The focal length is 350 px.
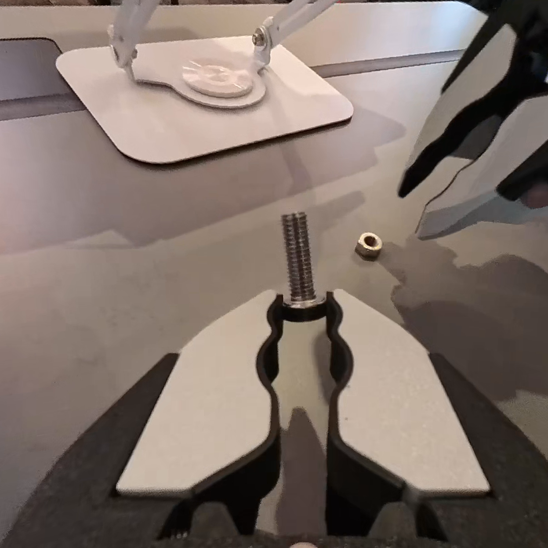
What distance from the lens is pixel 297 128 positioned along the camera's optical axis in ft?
1.079

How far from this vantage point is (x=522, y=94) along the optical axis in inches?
7.09

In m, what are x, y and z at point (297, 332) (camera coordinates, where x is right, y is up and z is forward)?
(0.015, -0.036, 0.200)

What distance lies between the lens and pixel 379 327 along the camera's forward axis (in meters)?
0.101

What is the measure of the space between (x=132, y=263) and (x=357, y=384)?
17.4 centimetres

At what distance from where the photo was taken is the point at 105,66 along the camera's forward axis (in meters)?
0.347

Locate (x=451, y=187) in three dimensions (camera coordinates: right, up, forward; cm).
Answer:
(9.4, 4.4, 18.5)

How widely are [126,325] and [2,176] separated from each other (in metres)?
0.139

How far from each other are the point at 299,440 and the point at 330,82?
0.374m

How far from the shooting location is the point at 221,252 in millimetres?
233

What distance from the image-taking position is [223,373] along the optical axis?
0.087 metres

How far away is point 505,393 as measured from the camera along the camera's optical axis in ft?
0.614

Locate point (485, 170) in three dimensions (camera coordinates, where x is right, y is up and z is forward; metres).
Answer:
(0.103, 0.048, 0.168)

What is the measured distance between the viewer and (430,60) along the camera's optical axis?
19.21 inches

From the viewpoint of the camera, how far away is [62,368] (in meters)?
0.173
